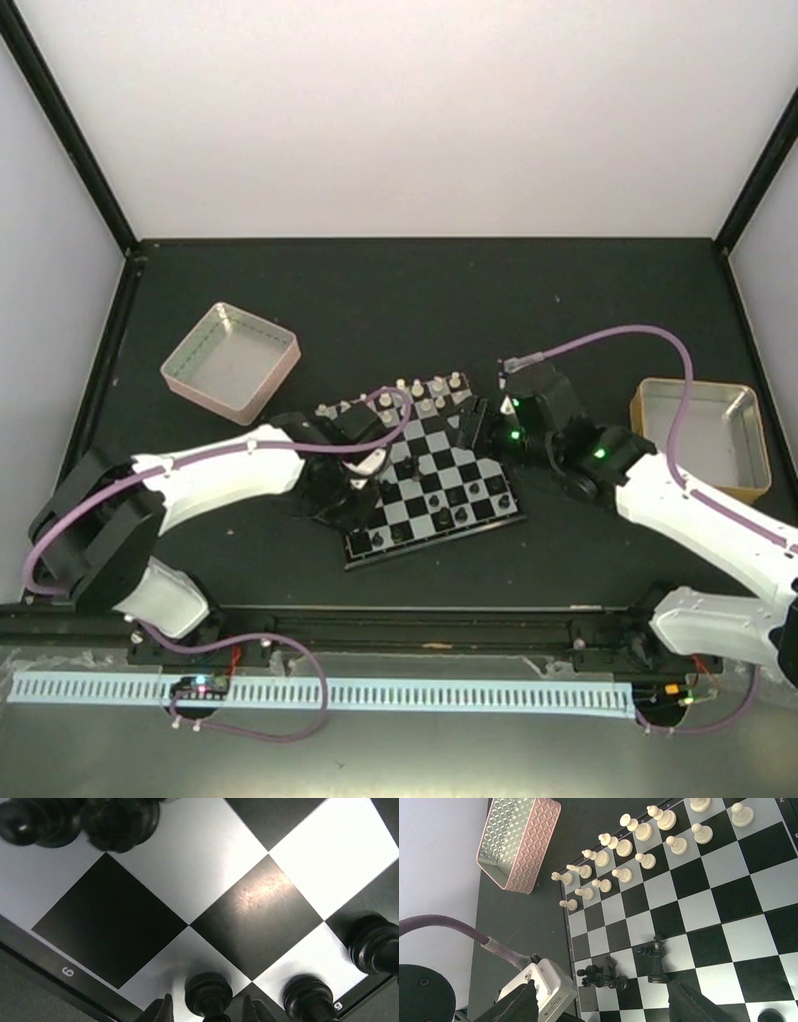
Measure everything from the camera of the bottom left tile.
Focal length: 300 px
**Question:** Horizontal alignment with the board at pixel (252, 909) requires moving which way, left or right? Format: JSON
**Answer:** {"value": "right"}

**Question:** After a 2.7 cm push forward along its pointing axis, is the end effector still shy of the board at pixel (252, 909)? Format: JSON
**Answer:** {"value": false}

